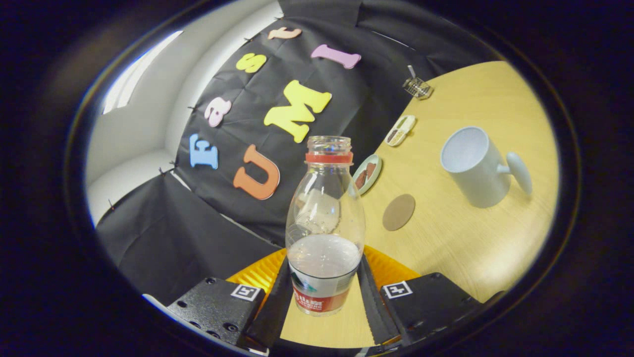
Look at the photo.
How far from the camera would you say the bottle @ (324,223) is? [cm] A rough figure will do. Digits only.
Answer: 9
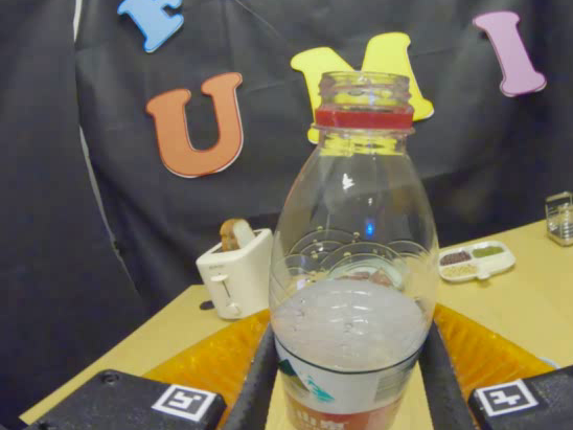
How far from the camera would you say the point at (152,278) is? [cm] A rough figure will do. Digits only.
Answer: 107
